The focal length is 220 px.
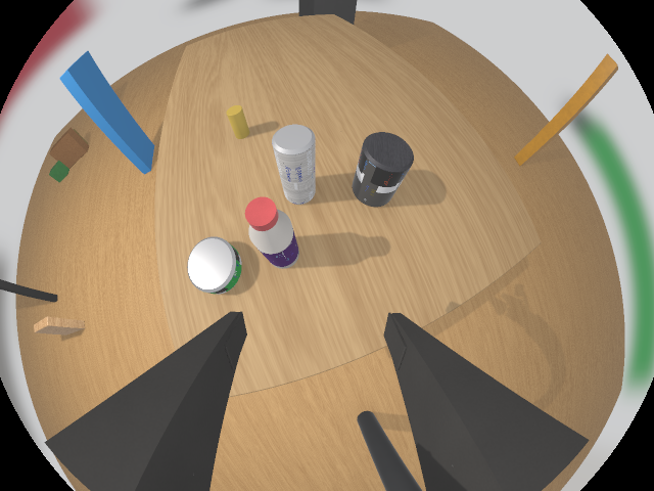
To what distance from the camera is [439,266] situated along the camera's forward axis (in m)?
0.339

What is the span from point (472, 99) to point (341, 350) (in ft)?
8.766

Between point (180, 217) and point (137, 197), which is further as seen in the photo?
point (137, 197)

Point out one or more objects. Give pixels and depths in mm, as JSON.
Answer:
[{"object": "bottle", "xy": [272, 232], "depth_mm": 210}, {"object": "cylinder", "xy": [238, 122], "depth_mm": 356}, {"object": "can", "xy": [295, 162], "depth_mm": 249}]

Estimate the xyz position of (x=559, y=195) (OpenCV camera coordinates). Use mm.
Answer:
(2495, -532, 1352)

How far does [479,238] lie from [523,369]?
143.9cm

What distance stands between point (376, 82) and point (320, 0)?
1.446m

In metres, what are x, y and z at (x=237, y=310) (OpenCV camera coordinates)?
(-0.136, 0.099, 0.305)

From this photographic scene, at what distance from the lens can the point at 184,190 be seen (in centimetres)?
36.1

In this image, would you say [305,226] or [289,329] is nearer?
[289,329]

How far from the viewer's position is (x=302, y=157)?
24.4cm

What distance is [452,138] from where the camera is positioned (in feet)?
1.425

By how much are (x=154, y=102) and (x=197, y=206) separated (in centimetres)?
240.3

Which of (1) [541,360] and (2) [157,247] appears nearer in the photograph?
(2) [157,247]

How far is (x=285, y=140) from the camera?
236 millimetres

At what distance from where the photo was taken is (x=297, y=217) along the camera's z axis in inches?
13.88

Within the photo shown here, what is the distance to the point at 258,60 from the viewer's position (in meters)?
0.514

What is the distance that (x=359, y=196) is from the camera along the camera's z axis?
1.159ft
